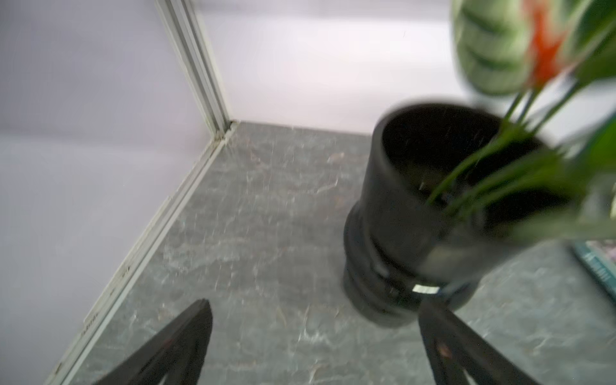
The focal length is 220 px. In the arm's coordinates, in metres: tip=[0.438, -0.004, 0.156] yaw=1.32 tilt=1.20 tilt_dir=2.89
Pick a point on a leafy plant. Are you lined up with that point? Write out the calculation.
Leafy plant: at (563, 32)
Spot straight below the gripper: (312, 357)
Offset right in the image ≈ 0.084 m
Offset up in the image ≈ 0.056 m
Image right, in the arm's axes = (cos(yaw), sin(yaw)) = (cos(1.32), sin(1.32)) = (0.248, 0.969)
Image up, in the arm's axes = (-sin(yaw), cos(yaw)) = (-0.969, 0.248)
Move = offset right × image right + offset up × image up = 0.084 × (0.248, 0.969) + 0.056 × (-0.969, 0.248) = (-0.033, 0.095) m
Target = tip + move = (0.438, -0.004) + (-0.033, 0.095) = (0.405, 0.091) m
Length of the move = √((-0.033)² + 0.095²) = 0.101 m
Lined up (within 0.02 m)? 0.101 ≥ 0.02, so no
